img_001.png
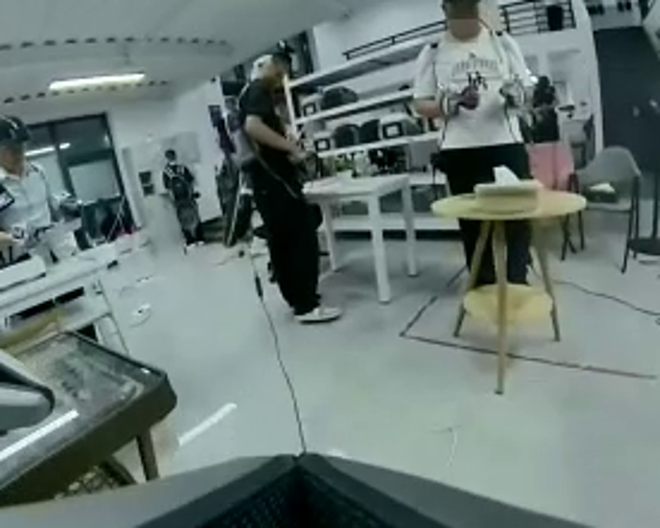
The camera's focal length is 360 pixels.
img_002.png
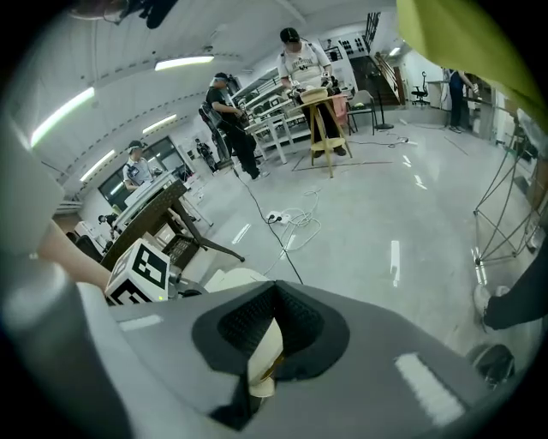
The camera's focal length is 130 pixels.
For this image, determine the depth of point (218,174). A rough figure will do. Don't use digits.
Four hundred nineteen centimetres
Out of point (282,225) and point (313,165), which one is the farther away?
Point (313,165)
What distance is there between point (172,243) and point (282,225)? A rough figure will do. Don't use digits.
Eighty-eight centimetres
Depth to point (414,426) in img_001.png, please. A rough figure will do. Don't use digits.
One hundred twenty-four centimetres
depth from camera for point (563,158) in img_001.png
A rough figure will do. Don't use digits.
Two hundred sixty-four centimetres
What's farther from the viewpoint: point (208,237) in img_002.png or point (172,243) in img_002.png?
Point (208,237) in img_002.png
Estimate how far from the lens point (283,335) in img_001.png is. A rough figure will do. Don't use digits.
Two hundred thirteen centimetres
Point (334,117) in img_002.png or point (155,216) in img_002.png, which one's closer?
Point (155,216) in img_002.png
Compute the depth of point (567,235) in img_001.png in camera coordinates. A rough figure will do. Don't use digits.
Two hundred forty-five centimetres
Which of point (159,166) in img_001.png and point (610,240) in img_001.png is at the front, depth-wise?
Point (610,240) in img_001.png
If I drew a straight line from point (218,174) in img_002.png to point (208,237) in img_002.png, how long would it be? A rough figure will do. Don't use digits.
Three hundred fifty-five centimetres
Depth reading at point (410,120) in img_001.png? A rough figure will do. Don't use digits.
Three hundred nine centimetres
